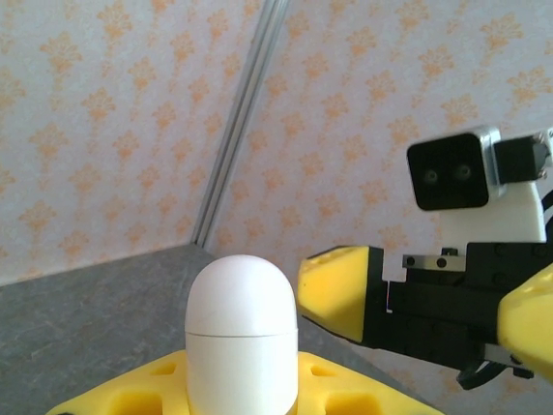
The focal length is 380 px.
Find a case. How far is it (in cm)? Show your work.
Position in the image: (241, 359)
Edge pixels: (187, 359), (297, 359)
Size in pixels = 297 − 187 = 110 px
Actual size ≈ 2.0 cm
Depth = focal length × actual size / size in pixels = 380 × 2.0 / 110 = 6.9 cm
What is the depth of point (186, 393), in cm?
7.0
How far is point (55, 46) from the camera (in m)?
0.51
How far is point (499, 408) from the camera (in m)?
0.65
